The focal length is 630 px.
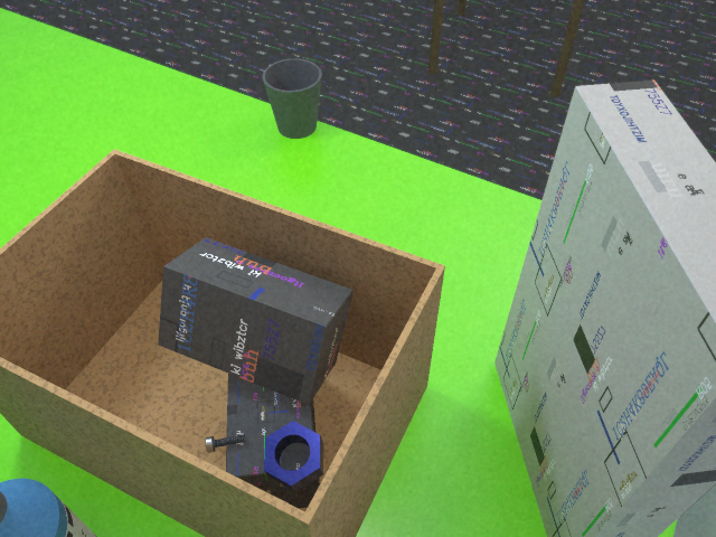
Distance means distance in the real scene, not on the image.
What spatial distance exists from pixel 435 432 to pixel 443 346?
0.295 ft

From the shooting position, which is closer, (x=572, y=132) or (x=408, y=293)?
(x=572, y=132)

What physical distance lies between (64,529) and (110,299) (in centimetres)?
23.3

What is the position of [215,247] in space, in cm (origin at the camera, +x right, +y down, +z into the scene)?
(-11.2, -1.6, 49.7)

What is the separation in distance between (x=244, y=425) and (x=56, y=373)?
0.667 feet

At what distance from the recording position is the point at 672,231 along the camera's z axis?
29.1cm

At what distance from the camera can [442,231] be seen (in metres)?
0.707

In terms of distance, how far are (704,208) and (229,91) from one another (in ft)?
2.333

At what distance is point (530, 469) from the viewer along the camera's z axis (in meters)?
0.518

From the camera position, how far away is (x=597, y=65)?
6.603 feet

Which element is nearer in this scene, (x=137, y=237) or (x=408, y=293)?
(x=408, y=293)

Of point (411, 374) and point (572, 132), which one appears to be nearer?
point (572, 132)

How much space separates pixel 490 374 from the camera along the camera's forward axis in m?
0.589

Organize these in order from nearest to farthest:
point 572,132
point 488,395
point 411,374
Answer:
point 572,132
point 411,374
point 488,395

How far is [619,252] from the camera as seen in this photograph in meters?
0.334

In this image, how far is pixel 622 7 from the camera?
224.9cm

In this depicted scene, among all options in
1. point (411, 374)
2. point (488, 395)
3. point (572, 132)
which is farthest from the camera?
point (488, 395)

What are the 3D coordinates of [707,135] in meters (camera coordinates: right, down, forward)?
(0.981, -0.372, 1.780)

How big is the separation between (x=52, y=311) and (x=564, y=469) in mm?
422

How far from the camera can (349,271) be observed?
50.1 centimetres

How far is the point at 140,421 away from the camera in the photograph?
1.830 ft

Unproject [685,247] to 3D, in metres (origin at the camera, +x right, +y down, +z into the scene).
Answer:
(0.147, -0.009, 0.284)

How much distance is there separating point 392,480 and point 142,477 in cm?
19.8
